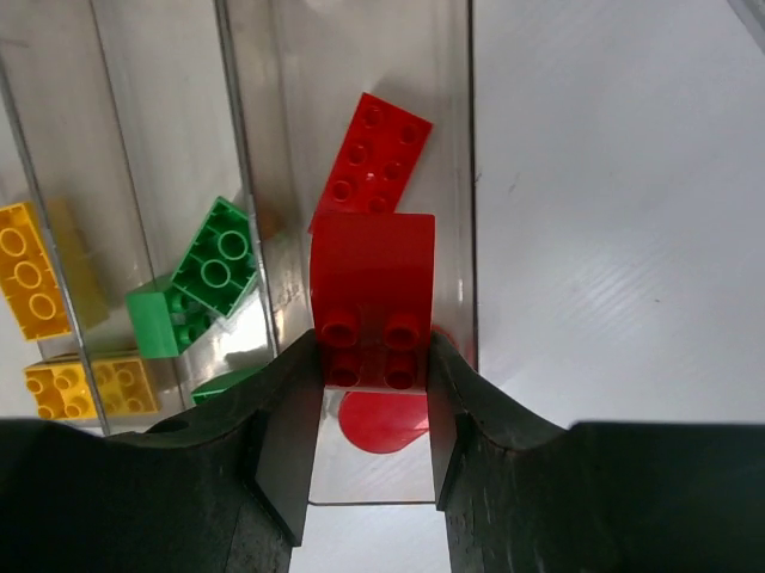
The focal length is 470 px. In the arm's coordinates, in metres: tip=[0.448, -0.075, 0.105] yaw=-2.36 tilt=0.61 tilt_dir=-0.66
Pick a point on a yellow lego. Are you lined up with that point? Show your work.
Yellow lego: at (56, 384)
Where the gripper would land if lowered straight down: (374, 343)
Error right in the picture ≈ -0.173 m
Error up in the picture ≈ -0.055 m
Picture right, in the arm's axes = (cos(yaw), sin(yaw)) = (cos(-2.36), sin(-2.36)) = (-0.710, -0.704)
Picture up, in the arm's axes = (-sin(yaw), cos(yaw)) = (0.704, -0.710)
Move = error right × picture right + error up × picture up = -0.173 × (-0.710, -0.704) + (-0.055) × (0.704, -0.710) = (0.084, 0.161) m
Goal = tip + move = (0.448, -0.075) + (0.084, 0.161) = (0.532, 0.086) m
Distance to move = √(0.084² + 0.161²) = 0.182 m
Lined up (within 0.02 m)? 0.182 ≥ 0.02, so no
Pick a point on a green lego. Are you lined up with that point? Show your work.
Green lego: at (216, 271)
Where the gripper would land if lowered straight down: (374, 343)
Error right in the picture ≈ -0.081 m
Error up in the picture ≈ 0.006 m
Picture right, in the arm's axes = (cos(yaw), sin(yaw)) = (cos(-2.36), sin(-2.36)) = (-0.710, -0.704)
Picture up, in the arm's axes = (-sin(yaw), cos(yaw)) = (0.704, -0.710)
Move = error right × picture right + error up × picture up = -0.081 × (-0.710, -0.704) + 0.006 × (0.704, -0.710) = (0.062, 0.053) m
Goal = tip + move = (0.448, -0.075) + (0.062, 0.053) = (0.510, -0.022) m
Distance to move = √(0.062² + 0.053²) = 0.082 m
Lined up (within 0.02 m)? 0.082 ≥ 0.02, so no
